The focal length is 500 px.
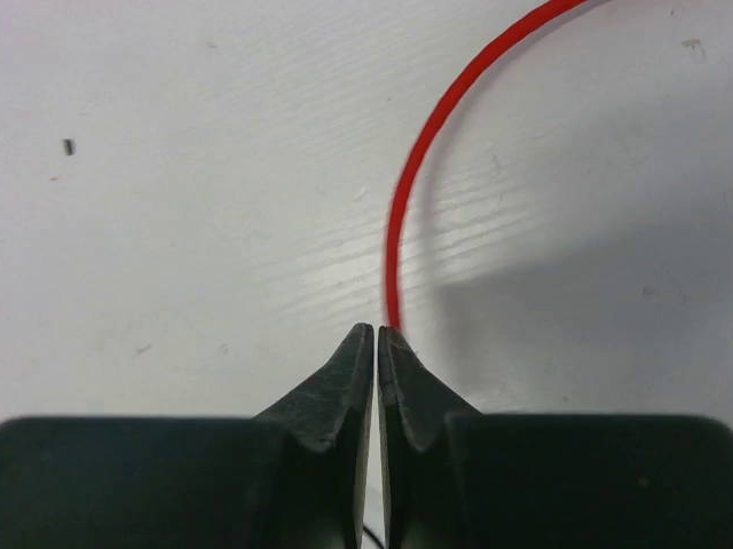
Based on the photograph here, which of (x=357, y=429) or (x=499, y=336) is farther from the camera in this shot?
(x=499, y=336)

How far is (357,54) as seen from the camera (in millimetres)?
188

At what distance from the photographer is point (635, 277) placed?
165mm

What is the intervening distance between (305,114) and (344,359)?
12.2 cm

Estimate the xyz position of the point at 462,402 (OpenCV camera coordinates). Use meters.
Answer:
(0.018, 0.023, 0.090)

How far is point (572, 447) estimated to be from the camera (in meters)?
0.03

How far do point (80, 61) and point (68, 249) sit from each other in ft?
0.30

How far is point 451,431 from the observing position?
1.30 inches

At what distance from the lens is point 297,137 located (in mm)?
201

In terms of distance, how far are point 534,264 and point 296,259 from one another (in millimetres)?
95

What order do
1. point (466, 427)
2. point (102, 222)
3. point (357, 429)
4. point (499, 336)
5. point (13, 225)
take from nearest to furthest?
point (466, 427) → point (357, 429) → point (499, 336) → point (102, 222) → point (13, 225)

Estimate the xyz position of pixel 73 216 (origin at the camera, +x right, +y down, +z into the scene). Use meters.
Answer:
(-0.144, -0.028, 0.248)

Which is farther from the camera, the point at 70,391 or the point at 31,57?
the point at 70,391

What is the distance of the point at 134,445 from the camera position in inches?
1.29

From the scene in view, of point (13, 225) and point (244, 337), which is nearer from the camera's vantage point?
point (244, 337)

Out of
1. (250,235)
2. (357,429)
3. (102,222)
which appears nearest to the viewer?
(357,429)

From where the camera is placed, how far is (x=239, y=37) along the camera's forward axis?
0.20m

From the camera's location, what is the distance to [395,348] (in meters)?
0.12

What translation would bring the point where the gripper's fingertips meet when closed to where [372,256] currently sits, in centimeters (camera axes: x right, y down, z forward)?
(0.0, -2.5, 4.7)

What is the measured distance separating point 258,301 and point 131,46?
0.13m

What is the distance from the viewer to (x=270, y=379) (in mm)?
221

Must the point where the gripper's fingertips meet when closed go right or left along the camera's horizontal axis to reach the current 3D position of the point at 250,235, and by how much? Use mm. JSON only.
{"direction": "left", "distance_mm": 52}

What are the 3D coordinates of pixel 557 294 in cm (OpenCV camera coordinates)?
(6.8, 0.7, 17.4)

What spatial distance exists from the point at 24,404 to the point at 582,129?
0.31 meters

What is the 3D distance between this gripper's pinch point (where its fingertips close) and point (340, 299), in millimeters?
56

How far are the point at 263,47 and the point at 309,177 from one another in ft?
0.18

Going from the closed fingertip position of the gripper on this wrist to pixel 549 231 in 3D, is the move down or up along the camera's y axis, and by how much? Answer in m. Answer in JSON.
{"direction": "up", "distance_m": 0.033}
